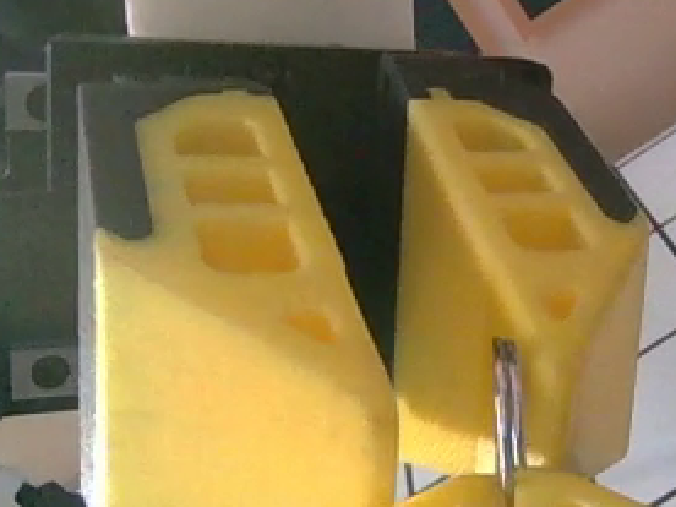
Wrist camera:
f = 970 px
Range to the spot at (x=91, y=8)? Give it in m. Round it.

0.22 metres

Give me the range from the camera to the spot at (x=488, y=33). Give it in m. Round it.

0.70 metres

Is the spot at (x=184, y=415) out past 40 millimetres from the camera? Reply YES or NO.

YES

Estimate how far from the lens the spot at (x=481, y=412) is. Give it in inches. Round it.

5 inches

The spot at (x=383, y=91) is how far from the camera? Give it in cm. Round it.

16 centimetres

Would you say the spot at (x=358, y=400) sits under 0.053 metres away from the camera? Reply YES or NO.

NO

